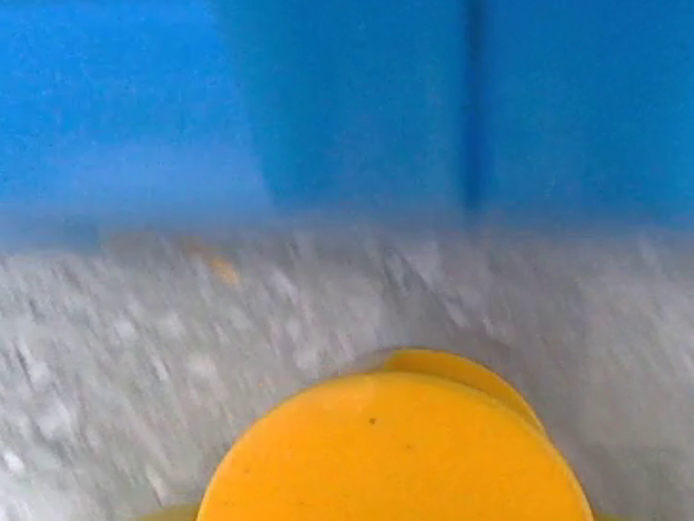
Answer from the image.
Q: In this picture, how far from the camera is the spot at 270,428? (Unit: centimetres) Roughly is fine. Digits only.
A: 7
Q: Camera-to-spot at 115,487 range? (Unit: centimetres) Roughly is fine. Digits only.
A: 11
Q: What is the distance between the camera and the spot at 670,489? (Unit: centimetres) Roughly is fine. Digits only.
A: 9
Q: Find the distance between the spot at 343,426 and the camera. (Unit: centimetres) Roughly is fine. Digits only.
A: 7
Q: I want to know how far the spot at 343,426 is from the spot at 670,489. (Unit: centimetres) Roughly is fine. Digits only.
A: 5
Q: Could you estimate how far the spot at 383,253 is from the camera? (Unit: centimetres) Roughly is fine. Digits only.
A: 10
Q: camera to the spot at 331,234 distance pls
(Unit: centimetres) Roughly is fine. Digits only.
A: 10
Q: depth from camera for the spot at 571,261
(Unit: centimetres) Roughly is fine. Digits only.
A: 10
